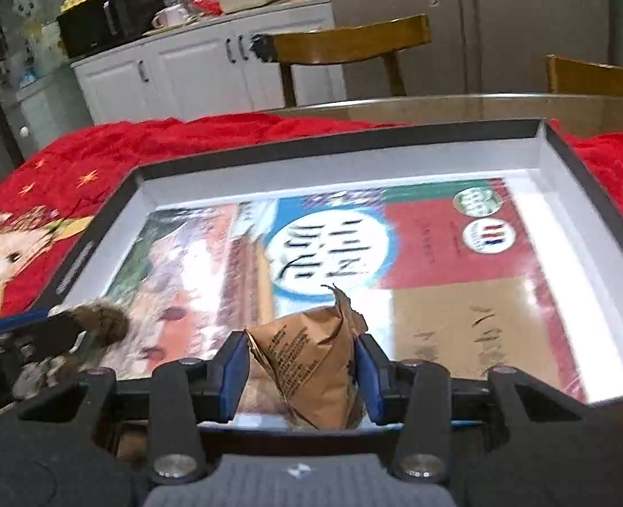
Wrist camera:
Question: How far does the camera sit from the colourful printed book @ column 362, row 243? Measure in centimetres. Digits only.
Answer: 25.0

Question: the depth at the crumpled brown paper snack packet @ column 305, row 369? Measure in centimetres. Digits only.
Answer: 13.2

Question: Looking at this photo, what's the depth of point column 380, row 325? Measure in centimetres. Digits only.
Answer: 20.2

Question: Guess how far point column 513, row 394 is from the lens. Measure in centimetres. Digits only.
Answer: 7.4

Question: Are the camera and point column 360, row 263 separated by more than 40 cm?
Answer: No

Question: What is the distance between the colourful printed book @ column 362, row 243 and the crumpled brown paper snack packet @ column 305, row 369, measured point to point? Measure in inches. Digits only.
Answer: 5.1

